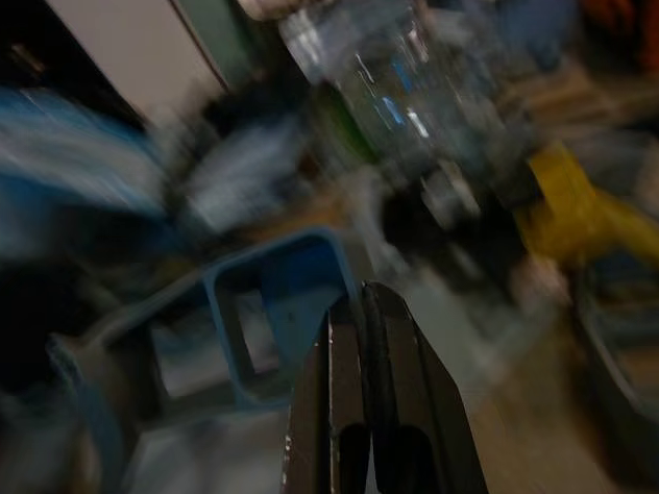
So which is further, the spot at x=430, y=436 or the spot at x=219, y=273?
spot at x=219, y=273
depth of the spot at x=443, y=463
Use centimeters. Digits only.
6.3
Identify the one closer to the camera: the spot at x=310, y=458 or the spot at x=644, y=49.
spot at x=310, y=458
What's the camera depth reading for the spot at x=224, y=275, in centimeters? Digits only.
13.5
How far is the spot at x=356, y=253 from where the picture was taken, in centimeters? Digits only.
11.7
